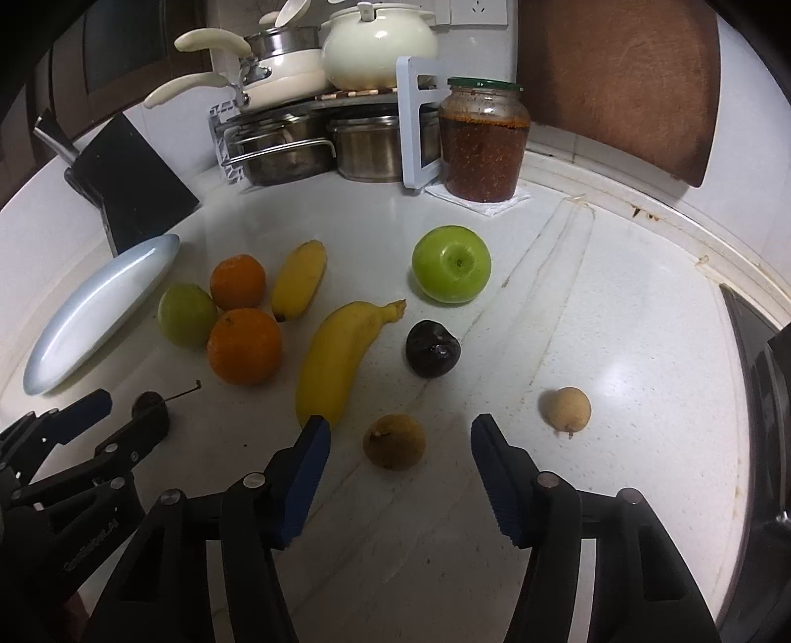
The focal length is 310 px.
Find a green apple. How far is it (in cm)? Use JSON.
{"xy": [451, 262], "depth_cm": 17.6}
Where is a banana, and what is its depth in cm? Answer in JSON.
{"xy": [344, 336], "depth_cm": 15.9}
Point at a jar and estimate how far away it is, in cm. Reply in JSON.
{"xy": [484, 123], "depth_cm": 23.7}
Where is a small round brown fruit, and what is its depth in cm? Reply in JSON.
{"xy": [394, 443], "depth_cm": 12.2}
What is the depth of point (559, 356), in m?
0.171
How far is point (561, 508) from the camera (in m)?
0.060
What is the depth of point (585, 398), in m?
0.130
